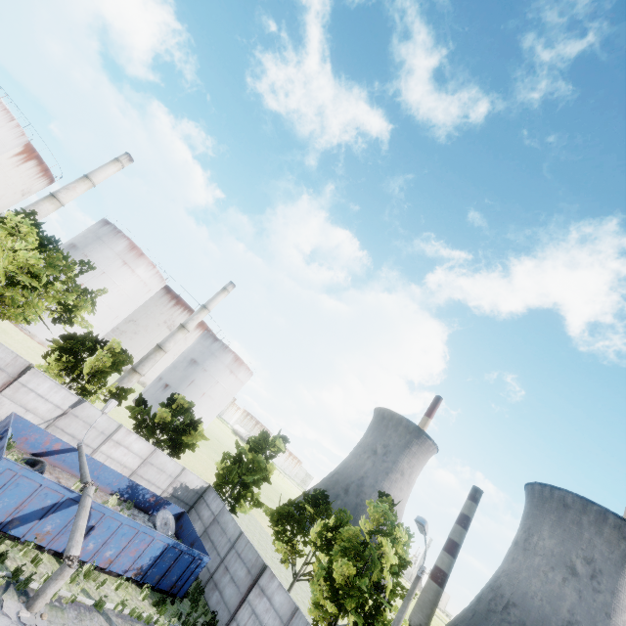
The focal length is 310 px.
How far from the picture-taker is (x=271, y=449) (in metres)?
28.4

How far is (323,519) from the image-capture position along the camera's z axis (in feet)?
79.5

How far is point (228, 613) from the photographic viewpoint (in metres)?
17.3

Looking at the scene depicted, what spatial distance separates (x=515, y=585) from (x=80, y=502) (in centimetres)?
8870

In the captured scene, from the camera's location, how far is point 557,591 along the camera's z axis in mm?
61469

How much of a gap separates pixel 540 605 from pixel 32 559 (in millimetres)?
87403

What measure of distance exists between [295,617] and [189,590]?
615 cm

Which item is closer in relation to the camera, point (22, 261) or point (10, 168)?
point (22, 261)

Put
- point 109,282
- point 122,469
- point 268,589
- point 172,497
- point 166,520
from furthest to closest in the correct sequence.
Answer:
point 109,282 → point 172,497 → point 122,469 → point 166,520 → point 268,589

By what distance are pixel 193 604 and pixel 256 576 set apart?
343 centimetres

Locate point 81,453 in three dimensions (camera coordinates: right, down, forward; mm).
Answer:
(-11646, 7066, 15758)

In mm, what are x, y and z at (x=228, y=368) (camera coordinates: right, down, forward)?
(-15416, 10070, 57031)

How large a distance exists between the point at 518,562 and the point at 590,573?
1228 centimetres

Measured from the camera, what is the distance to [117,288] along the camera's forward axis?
1751 inches

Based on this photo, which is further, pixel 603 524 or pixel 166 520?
pixel 603 524

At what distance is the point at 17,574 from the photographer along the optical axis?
419 inches

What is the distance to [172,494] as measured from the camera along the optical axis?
74.8 ft

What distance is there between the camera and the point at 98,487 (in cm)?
1716

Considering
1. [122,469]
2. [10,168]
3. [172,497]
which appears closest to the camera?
[122,469]

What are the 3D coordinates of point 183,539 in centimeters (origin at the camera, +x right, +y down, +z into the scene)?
(-786, 1373, 1898)

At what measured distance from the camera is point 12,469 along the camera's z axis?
11.5 m

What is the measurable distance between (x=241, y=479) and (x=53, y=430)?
1468cm

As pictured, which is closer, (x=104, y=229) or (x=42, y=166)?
(x=104, y=229)
